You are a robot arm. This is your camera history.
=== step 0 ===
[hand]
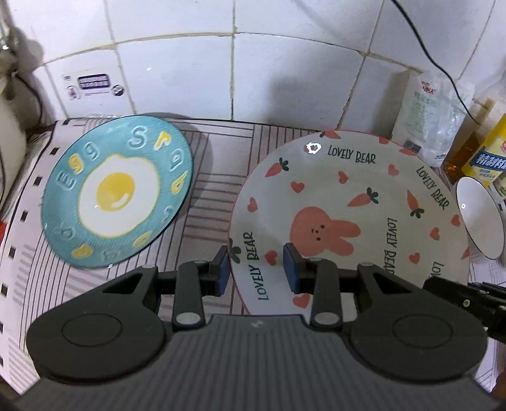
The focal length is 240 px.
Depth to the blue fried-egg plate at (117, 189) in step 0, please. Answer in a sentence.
It's roughly 23.8 cm from the lens.
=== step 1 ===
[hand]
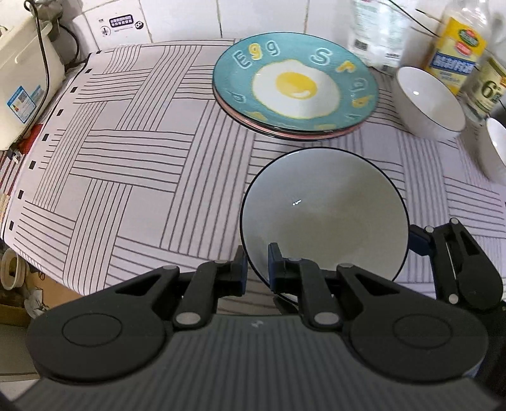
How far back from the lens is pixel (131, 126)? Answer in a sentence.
Its depth is about 27.6 cm.
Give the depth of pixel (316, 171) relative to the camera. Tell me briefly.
Roughly 17.2 cm.
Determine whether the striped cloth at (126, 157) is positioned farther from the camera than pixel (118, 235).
yes
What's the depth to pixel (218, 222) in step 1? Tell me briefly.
Somewhere near 22.6 cm.
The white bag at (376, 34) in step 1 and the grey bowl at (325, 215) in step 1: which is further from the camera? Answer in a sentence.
That would be the white bag.
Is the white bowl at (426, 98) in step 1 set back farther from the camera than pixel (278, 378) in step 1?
yes
